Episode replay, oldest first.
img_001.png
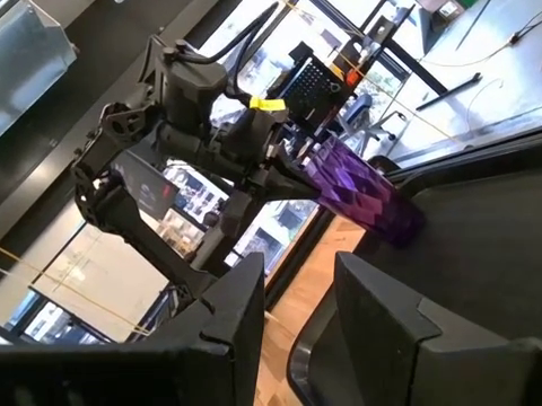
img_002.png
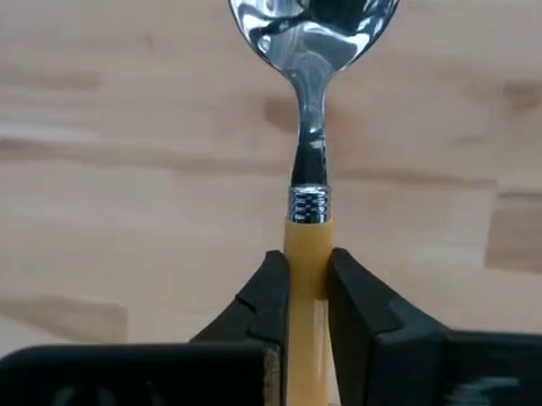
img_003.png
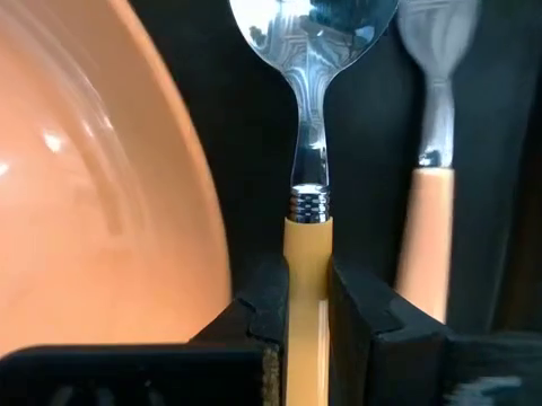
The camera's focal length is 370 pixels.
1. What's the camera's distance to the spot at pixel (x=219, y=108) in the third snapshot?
It's roughly 0.4 ft from the lens.
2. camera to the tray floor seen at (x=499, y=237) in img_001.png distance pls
About 1.2 ft.
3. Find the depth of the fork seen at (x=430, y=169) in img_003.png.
It's about 0.4 ft away.
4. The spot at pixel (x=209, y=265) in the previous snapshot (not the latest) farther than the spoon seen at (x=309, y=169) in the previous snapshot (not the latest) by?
I'd say 0.4 ft.
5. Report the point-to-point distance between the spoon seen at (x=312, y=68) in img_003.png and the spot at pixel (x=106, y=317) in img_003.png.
approx 0.4 ft
